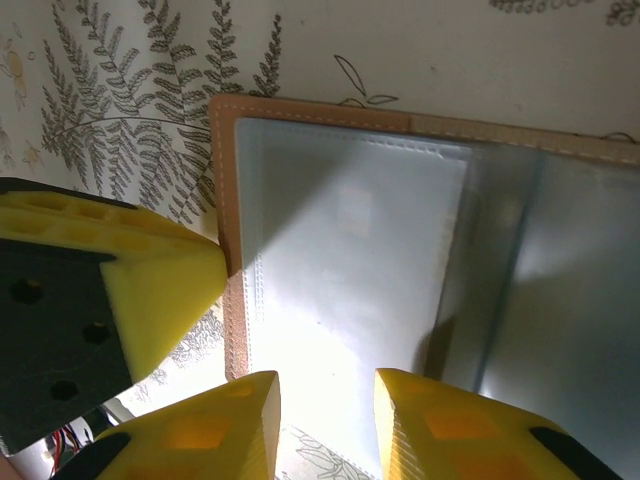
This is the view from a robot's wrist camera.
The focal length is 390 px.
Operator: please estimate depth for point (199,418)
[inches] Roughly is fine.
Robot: 3 inches.
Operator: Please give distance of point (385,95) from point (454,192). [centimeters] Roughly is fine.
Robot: 3 centimeters.
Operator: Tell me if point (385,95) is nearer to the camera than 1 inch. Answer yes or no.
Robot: No.
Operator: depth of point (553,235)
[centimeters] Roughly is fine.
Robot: 7 centimeters.
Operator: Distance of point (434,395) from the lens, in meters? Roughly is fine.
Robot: 0.07 meters.
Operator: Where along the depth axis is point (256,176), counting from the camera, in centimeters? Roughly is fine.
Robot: 11 centimeters.
